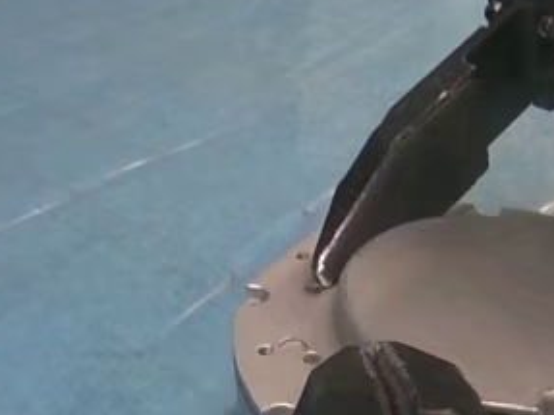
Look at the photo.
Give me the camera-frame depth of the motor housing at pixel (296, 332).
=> 13 cm
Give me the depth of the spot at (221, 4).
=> 40 cm
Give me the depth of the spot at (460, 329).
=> 12 cm
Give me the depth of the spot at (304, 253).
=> 15 cm
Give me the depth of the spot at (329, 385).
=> 8 cm
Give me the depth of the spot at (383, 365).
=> 9 cm
